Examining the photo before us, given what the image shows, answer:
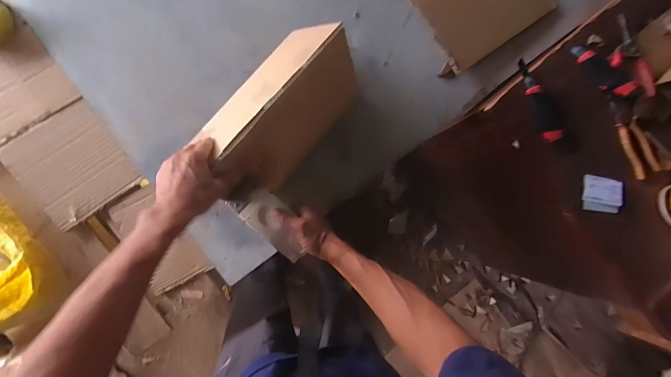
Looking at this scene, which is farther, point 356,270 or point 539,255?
point 539,255

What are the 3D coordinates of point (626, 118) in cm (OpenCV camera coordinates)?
(67.1, -16.2, 72.3)

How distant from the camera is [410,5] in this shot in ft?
2.307

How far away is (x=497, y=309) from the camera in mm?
1528

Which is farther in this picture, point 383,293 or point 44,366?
point 383,293

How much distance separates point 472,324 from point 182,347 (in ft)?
4.240

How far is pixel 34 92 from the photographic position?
0.603 m

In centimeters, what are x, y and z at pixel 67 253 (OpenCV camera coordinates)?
(-53.2, 13.0, 62.2)

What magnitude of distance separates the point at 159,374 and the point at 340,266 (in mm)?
1297

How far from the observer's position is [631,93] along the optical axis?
704 mm

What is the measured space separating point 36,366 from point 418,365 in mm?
385

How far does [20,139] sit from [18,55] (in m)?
0.162

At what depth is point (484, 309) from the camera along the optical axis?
1.515 meters

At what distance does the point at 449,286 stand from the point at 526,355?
1.719ft

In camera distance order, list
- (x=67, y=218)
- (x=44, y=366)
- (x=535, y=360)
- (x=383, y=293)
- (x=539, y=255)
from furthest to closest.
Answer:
(x=535, y=360) > (x=539, y=255) > (x=67, y=218) > (x=383, y=293) > (x=44, y=366)

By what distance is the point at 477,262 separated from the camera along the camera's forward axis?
1.499 m

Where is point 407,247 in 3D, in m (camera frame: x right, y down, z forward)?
(0.335, 0.274, 1.468)

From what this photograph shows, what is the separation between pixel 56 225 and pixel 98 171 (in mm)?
129

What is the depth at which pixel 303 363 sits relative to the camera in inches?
19.09

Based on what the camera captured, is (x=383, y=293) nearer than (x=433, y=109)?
Yes

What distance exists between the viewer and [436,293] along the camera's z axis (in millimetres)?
1477

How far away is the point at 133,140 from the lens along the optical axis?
62.2cm

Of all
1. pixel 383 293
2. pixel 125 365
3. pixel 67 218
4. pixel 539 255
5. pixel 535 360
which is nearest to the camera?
pixel 383 293
